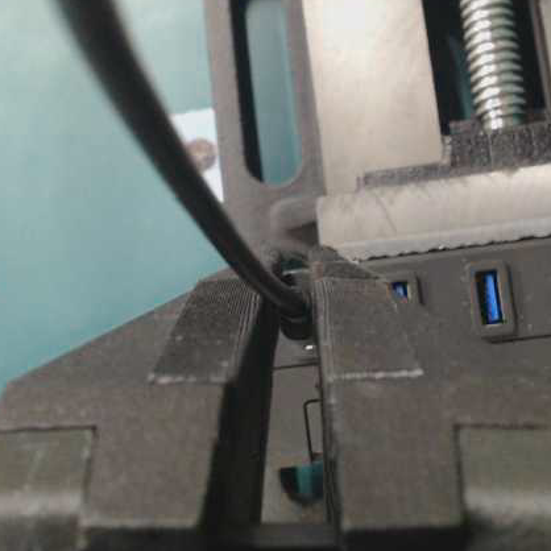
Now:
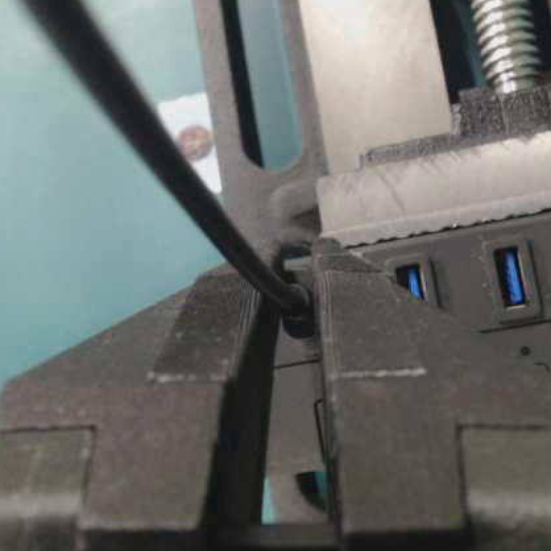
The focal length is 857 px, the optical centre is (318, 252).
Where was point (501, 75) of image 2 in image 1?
[490, 112]
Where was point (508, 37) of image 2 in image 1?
[497, 78]
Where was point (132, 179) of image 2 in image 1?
[138, 186]
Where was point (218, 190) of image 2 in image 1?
[221, 200]
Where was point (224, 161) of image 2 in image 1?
[227, 174]
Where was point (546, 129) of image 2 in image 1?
[528, 164]
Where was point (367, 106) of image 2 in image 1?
[364, 132]
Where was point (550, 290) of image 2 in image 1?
[524, 311]
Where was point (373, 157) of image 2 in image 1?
[369, 180]
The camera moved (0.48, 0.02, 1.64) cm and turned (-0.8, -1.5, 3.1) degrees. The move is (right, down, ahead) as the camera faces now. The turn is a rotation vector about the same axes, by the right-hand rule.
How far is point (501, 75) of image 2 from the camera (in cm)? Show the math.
Same point in image 1: (490, 112)
Lens distortion: small
Without the rotation = (490, 112) rotated by (0.8, 1.5, -3.1) degrees = (506, 89)
Disparity in y = 89 − 75 = 14 px
Pixels from centre = 89 − 252 = -163 px
Depth = (focal length × move down − pixels from centre × move ahead) ÷ disparity = (857 × 0.02 − (-163) × 1.64) ÷ 14 = (17.14 − (-267.32)) ÷ 14 = 284.46 ÷ 14 = 20.3 cm
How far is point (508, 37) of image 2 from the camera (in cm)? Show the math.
Same point in image 1: (497, 78)
Lens distortion: small
Without the rotation = (497, 78) rotated by (0.8, 1.5, -3.1) degrees = (511, 54)
Disparity in y = 54 − 37 = 17 px
Pixels from centre = 54 − 252 = -198 px
Depth = (focal length × move down − pixels from centre × move ahead) ÷ disparity = (857 × 0.02 − (-198) × 1.64) ÷ 17 = (17.14 − (-324.72)) ÷ 17 = 341.86 ÷ 17 = 20.1 cm
